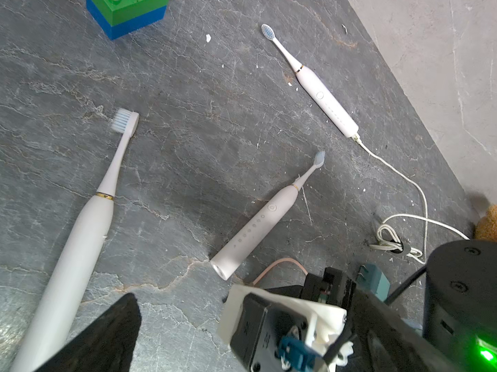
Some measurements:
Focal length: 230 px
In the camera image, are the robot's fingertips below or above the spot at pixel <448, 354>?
Above.
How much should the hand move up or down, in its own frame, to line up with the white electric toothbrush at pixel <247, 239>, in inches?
Down 3.0 inches.
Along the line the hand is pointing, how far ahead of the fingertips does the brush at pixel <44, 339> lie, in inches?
1.2 inches.
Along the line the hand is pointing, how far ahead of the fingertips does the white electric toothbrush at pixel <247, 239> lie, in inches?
5.0 inches.
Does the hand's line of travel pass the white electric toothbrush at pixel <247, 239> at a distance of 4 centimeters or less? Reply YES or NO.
NO.
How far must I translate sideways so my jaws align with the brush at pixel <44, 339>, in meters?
Left 0.135 meters.
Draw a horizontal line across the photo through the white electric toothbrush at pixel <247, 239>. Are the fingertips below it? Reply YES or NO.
YES.
